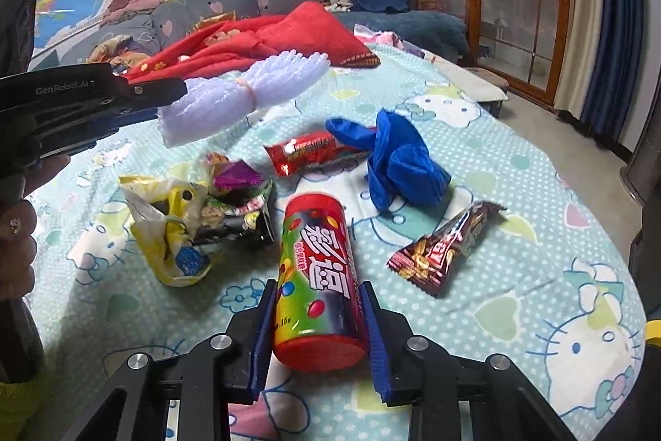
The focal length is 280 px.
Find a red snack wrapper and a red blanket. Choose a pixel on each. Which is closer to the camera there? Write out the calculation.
Red snack wrapper: pixel (303, 150), depth: about 19.9 cm
Red blanket: pixel (276, 38), depth: about 40.5 cm
Comparison: 19.9 < 40.5
Closer to the camera: red snack wrapper
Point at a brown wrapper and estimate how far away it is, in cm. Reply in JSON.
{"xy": [445, 249], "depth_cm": 13.5}
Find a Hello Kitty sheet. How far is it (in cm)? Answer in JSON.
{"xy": [505, 308], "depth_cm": 11.9}
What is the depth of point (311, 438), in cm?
8.9
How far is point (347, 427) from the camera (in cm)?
9.1
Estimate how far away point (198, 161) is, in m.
0.225
